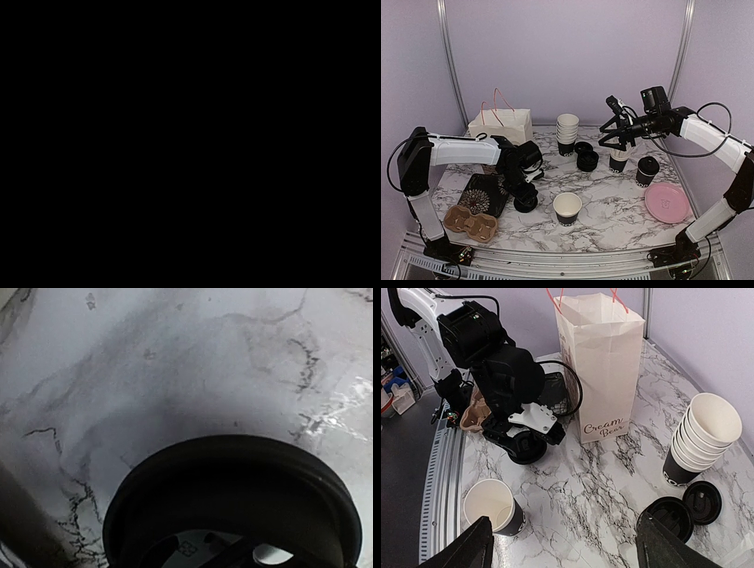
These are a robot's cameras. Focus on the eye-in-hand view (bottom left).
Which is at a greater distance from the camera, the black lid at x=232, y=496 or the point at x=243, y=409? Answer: The point at x=243, y=409
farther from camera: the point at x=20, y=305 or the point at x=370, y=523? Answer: The point at x=370, y=523
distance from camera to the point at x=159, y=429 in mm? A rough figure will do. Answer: Approx. 115 mm
